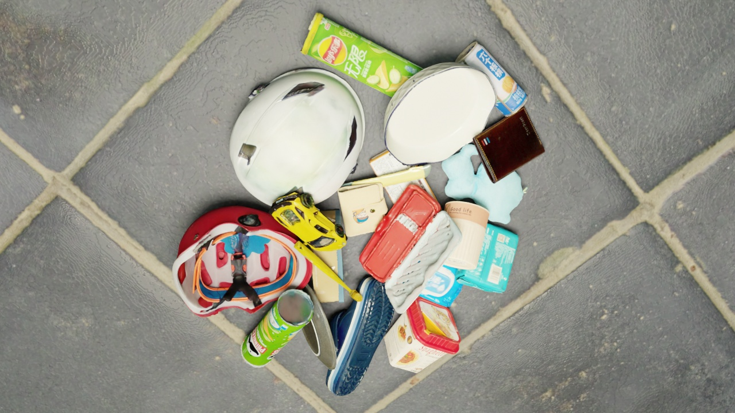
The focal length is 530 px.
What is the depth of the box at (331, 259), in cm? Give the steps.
Edges: (325, 210), (329, 302)
Real size parallel to the image plane ≈ 17.7 cm
Size in the image = √((329 - 325)² + (302 - 210)²) = 92 px
Depth = focal length · real size / size in the image = 530 · 17.7 / 92 = 102.0 cm
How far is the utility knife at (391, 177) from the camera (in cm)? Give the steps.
Edges: (342, 187), (430, 166)
Real size parallel to the image plane ≈ 16.5 cm
Size in the image = √((430 - 342)² + (187 - 166)²) = 90 px
Depth = focal length · real size / size in the image = 530 · 16.5 / 90 = 97.2 cm
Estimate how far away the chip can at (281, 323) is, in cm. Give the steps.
Edges: (307, 293), (248, 364)
Real size parallel to the image plane ≈ 17.5 cm
Size in the image = √((307 - 248)² + (364 - 293)²) = 92 px
Depth = focal length · real size / size in the image = 530 · 17.5 / 92 = 100.8 cm
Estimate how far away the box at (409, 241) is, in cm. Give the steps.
Edges: (438, 202), (377, 280)
Real size parallel to the image plane ≈ 18.2 cm
Size in the image = √((438 - 377)² + (280 - 202)²) = 99 px
Depth = focal length · real size / size in the image = 530 · 18.2 / 99 = 97.4 cm
